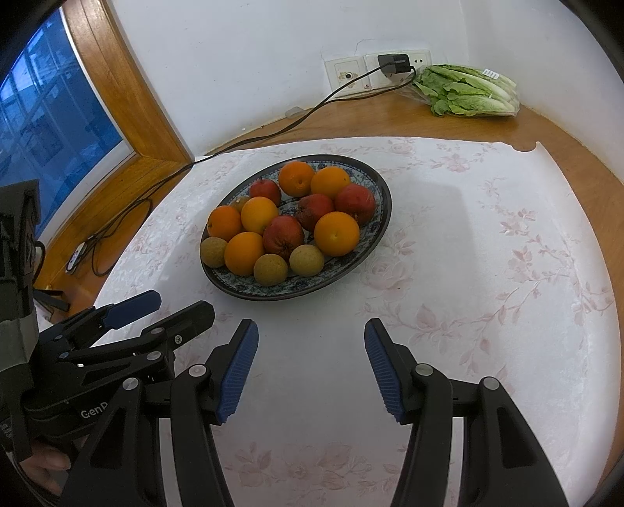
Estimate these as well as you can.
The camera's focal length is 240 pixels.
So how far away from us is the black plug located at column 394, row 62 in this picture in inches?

That's 12.5 inches.

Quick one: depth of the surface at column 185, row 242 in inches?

About 9.9 inches from the camera.

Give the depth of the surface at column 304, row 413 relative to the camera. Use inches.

Depth: 4.8 inches.

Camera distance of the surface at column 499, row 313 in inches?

Roughly 4.7 inches from the viewpoint.

